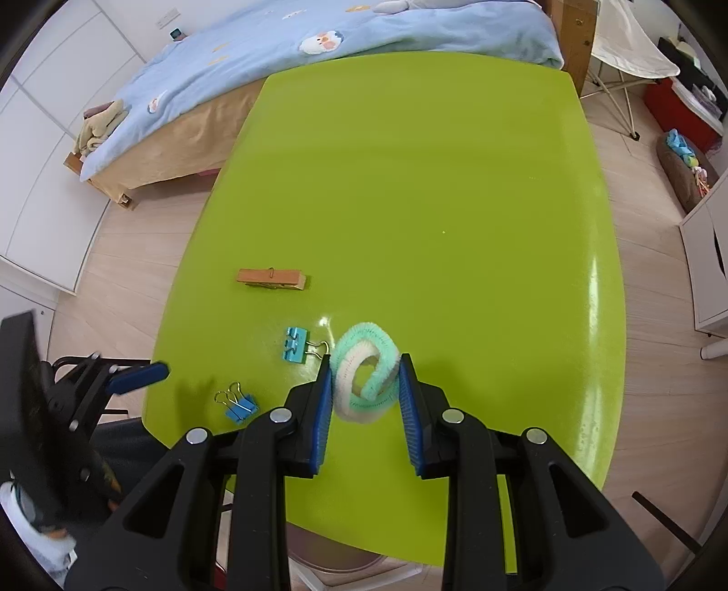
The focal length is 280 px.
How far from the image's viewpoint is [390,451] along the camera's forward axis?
165 millimetres

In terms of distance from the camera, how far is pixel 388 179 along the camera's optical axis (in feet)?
0.76

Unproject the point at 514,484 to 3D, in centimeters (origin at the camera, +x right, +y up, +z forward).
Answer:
(4.4, -5.5, 5.8)

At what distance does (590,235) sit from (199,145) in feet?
2.85

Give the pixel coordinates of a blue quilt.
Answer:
(319, 46)

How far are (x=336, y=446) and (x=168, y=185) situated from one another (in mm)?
1412

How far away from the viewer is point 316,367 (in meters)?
0.20

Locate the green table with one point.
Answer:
(432, 182)

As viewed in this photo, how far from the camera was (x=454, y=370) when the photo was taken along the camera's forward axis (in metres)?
0.17

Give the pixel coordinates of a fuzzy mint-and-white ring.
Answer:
(364, 375)

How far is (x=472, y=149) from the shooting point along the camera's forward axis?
22.3 centimetres

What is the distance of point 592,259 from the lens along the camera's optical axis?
17.0 centimetres

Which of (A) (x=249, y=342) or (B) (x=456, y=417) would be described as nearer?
(B) (x=456, y=417)

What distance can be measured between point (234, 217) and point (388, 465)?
0.27m

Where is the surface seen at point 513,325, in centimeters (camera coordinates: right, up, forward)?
(10.2, -2.1, 17.2)

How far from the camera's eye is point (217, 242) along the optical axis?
0.26m

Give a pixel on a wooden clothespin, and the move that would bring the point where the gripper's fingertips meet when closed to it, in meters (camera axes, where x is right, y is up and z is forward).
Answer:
(271,278), offset (-0.074, 0.049, 0.085)

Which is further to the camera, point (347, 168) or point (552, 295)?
point (347, 168)

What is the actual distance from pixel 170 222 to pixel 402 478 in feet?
3.94

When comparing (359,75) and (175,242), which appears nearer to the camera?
(359,75)

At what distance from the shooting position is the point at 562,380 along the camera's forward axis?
0.496 feet
